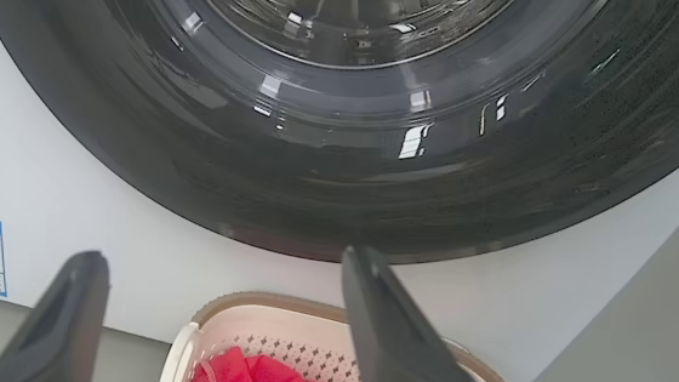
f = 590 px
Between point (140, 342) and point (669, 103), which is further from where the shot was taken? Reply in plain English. Point (140, 342), it's more distant.
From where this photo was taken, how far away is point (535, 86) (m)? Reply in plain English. It's roughly 0.427 metres from the lens.
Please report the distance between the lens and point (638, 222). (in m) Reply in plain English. 0.465 metres, roughly.
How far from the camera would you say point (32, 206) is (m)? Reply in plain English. Maybe 0.457 metres.
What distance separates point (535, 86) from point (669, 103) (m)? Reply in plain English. It comes to 0.077 metres.
